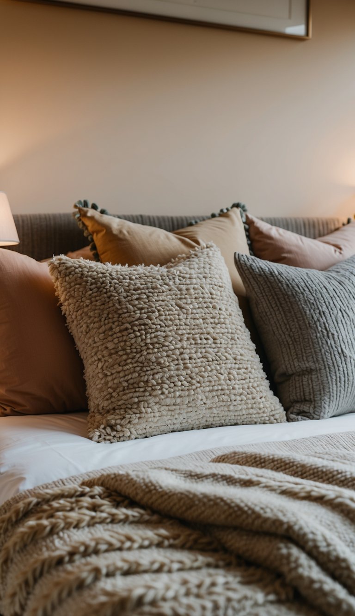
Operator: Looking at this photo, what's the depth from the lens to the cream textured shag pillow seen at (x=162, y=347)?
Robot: roughly 1.91 m
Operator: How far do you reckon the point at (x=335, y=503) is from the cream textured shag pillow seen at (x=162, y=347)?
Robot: roughly 0.64 m
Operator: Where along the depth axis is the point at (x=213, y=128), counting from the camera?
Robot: roughly 2.81 m
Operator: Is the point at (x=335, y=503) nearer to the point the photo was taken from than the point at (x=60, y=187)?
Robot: yes
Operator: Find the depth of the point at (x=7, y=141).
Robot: roughly 2.53 m
